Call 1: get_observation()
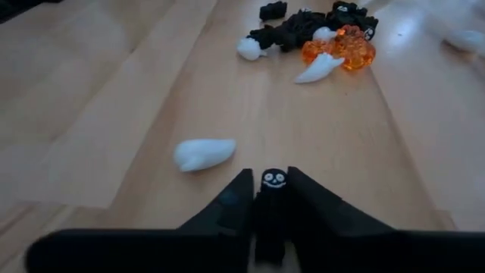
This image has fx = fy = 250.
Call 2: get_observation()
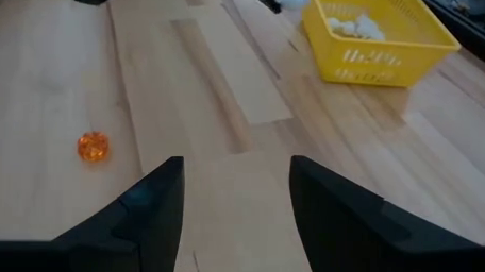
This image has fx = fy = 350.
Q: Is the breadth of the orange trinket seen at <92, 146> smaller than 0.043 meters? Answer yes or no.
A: yes
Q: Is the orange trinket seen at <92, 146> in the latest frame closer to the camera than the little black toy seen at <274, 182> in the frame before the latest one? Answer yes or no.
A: no
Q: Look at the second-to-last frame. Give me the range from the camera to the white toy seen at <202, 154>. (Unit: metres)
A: ~0.114 meters
